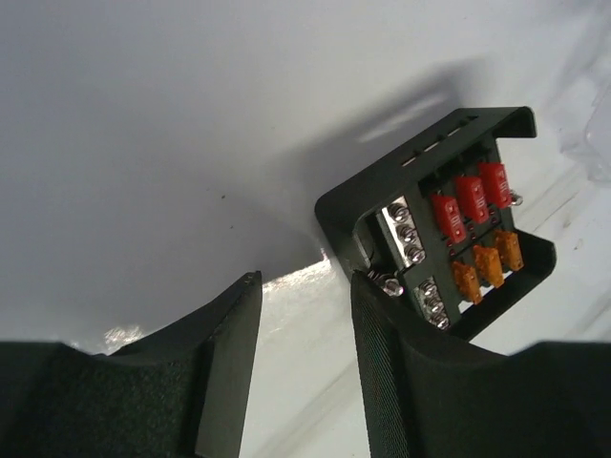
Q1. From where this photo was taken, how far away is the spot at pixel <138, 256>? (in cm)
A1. 13.1 centimeters

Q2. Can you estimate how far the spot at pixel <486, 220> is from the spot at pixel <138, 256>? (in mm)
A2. 138 millimeters

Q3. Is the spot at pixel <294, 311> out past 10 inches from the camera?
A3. no

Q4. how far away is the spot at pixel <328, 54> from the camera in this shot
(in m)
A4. 0.137 meters

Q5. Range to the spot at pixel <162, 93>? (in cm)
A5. 12.0 centimeters

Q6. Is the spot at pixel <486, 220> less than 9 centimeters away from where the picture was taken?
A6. no

